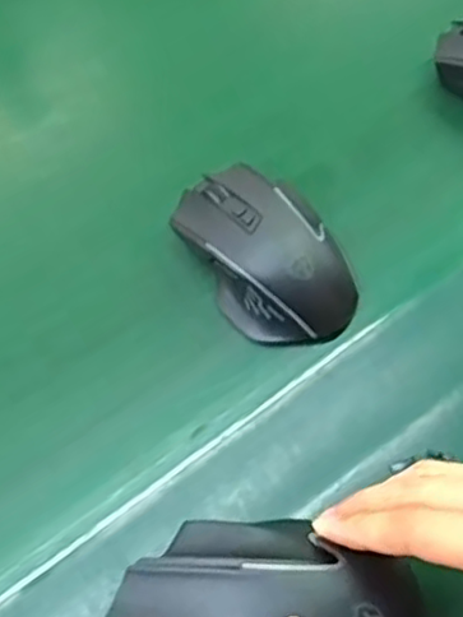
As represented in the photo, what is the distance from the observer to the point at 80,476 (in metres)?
0.432

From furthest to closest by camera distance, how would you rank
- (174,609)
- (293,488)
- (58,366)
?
(58,366), (293,488), (174,609)

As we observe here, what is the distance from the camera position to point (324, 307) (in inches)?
16.65

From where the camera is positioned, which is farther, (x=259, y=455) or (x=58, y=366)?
(x=58, y=366)

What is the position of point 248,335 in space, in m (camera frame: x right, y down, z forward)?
(0.010, 0.015, 0.438)

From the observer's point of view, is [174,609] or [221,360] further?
[221,360]

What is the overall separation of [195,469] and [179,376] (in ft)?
0.183

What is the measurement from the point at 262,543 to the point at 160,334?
162 mm

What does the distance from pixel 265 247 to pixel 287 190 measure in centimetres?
4.1

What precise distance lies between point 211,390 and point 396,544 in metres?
0.158

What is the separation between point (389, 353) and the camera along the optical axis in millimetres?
421

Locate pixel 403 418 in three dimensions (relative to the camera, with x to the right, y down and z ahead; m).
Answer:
(0.089, 0.056, 0.405)

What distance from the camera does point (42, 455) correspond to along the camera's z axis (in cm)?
44.4

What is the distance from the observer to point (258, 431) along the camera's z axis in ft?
1.346

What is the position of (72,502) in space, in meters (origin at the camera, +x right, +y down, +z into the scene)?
(-0.081, 0.099, 0.427)

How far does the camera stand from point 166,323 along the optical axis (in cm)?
45.4

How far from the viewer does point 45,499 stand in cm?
43.2

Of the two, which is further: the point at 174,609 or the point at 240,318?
the point at 240,318

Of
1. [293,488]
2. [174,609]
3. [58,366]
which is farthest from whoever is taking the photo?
[58,366]

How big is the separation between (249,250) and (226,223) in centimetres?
2.2

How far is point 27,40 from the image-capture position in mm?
720

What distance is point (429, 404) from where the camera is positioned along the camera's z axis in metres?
0.406

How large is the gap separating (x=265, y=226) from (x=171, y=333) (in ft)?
0.270
